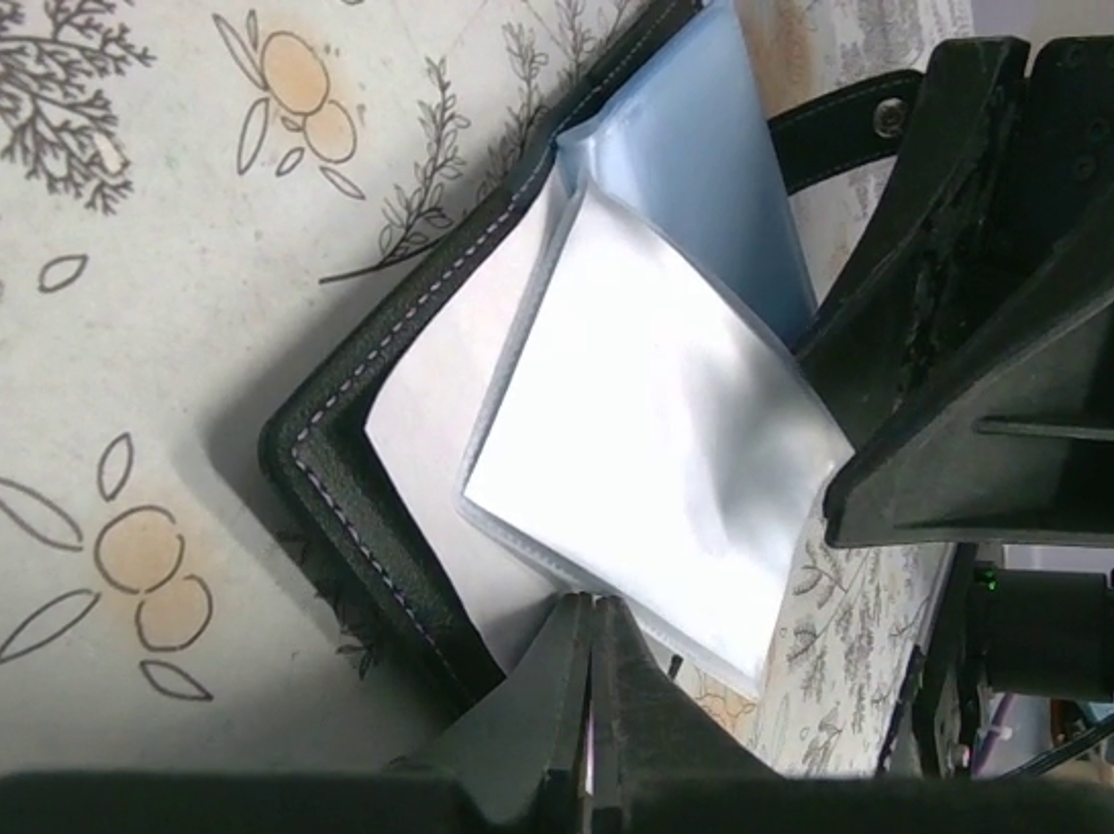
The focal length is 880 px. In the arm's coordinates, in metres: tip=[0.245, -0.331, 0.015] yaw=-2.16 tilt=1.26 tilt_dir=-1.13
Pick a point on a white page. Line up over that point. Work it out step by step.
White page: at (664, 449)
Spot straight below the gripper: (553, 607)
Gap right in the image ~ 0.009 m
Gap up in the image ~ 0.028 m
Image right, in the arm's axes = (cos(yaw), sin(yaw)) = (cos(-2.16), sin(-2.16)) = (-0.556, -0.831)
Image up, in the arm's axes = (-sin(yaw), cos(yaw)) = (0.831, -0.556)
Move = gap right * image right + gap up * image up = 0.009 * (-0.556, -0.831) + 0.028 * (0.831, -0.556) = (0.018, -0.023) m
Target = tip + move = (0.245, -0.331) + (0.018, -0.023) = (0.263, -0.354) m
Length of the move = sqrt(0.018**2 + (-0.023)**2) = 0.029 m
Lined up to begin with (within 0.02 m)? 0.029 >= 0.02, so no
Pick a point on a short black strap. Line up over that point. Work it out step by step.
Short black strap: at (833, 133)
Spot straight below the gripper: (553, 607)
Gap right in the image ~ 0.082 m
Gap up in the image ~ 0.115 m
Image right, in the arm's axes = (cos(yaw), sin(yaw)) = (cos(-2.16), sin(-2.16)) = (-0.556, -0.831)
Image up, in the arm's axes = (-sin(yaw), cos(yaw)) = (0.831, -0.556)
Move = gap right * image right + gap up * image up = 0.082 * (-0.556, -0.831) + 0.115 * (0.831, -0.556) = (0.050, -0.132) m
Target = tip + move = (0.245, -0.331) + (0.050, -0.132) = (0.295, -0.463) m
Length of the move = sqrt(0.050**2 + (-0.132)**2) = 0.141 m
Lined up to begin with (within 0.02 m)? 0.141 >= 0.02, so no
